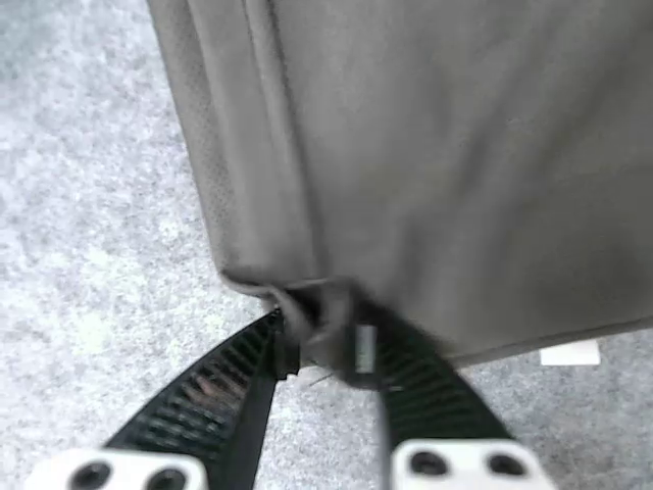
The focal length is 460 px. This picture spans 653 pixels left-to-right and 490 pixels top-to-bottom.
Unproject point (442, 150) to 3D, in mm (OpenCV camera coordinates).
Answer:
(31, -22, 114)

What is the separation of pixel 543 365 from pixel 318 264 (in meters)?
0.069

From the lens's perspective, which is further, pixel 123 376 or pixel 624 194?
pixel 123 376

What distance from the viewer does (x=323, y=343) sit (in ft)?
0.379

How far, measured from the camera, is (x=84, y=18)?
10.8cm

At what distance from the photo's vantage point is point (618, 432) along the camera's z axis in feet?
0.448

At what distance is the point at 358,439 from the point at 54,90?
0.126 metres

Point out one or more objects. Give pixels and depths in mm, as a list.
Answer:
- dark olive-grey cotton T-shirt (429,153): 114 mm

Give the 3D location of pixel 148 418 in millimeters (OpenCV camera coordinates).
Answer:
(-31, 33, 86)

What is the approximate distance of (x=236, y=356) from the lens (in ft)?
0.341

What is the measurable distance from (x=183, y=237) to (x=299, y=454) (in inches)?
2.97

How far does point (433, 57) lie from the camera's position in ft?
0.347

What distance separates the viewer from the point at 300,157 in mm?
114

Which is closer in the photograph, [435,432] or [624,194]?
[435,432]

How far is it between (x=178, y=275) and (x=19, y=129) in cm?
5.3

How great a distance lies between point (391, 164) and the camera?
0.377 feet

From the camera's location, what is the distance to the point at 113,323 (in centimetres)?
13.2

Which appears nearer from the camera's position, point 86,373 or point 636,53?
point 636,53
